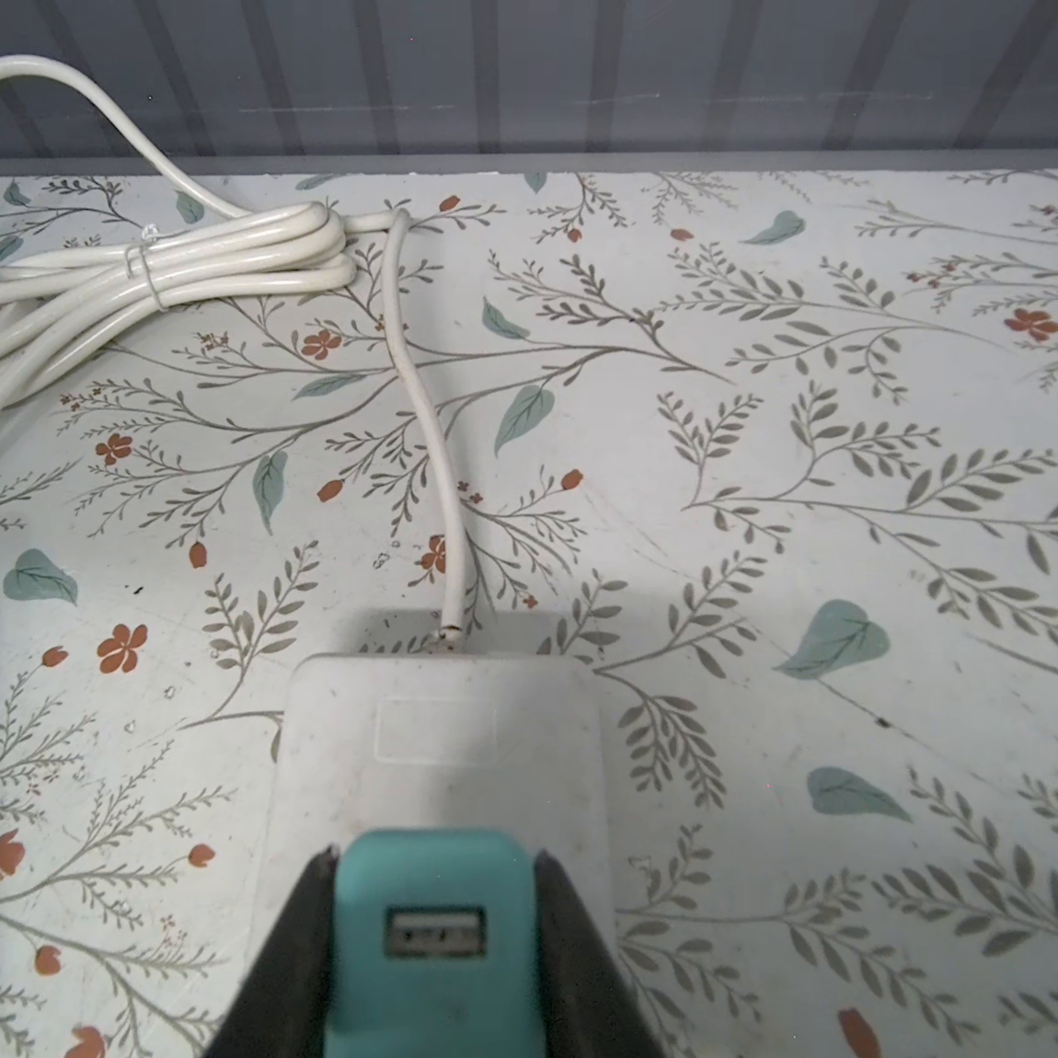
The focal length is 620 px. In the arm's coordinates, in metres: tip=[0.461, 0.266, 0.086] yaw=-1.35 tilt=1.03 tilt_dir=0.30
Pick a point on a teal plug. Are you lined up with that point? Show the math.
Teal plug: at (434, 976)
Where the gripper would land, going straight down: (430, 891)
Gap right in the image ≈ 0.003 m
Gap up in the image ≈ -0.009 m
Image right, in the arm's axes = (cos(yaw), sin(yaw)) = (cos(-1.35), sin(-1.35)) = (0.219, -0.976)
Image up, in the arm's axes = (-sin(yaw), cos(yaw)) = (0.976, 0.219)
Move = gap right · image right + gap up · image up = 0.003 · (0.219, -0.976) + (-0.009) · (0.976, 0.219) = (-0.008, -0.005) m
New position = tip + move = (0.461, 0.266) + (-0.008, -0.005) = (0.453, 0.261) m
Length of the move = √((-0.008)² + (-0.005)²) = 0.009 m
Lined up (within 0.02 m)? 0.009 < 0.02, so yes
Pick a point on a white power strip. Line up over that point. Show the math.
White power strip: at (448, 728)
Where the gripper would land, going straight down: (430, 891)
Gap right in the image ≈ 0.000 m
Gap up in the image ≈ 0.036 m
Image right, in the arm's axes = (cos(yaw), sin(yaw)) = (cos(-1.35), sin(-1.35)) = (0.219, -0.976)
Image up, in the arm's axes = (-sin(yaw), cos(yaw)) = (0.976, 0.219)
Move = gap right · image right + gap up · image up = 0.000 · (0.219, -0.976) + 0.036 · (0.976, 0.219) = (0.035, 0.008) m
New position = tip + move = (0.461, 0.266) + (0.035, 0.008) = (0.496, 0.274) m
Length of the move = √(0.035² + 0.008²) = 0.036 m
Lined up before the move (within 0.02 m)? 0.036 ≥ 0.02, so no
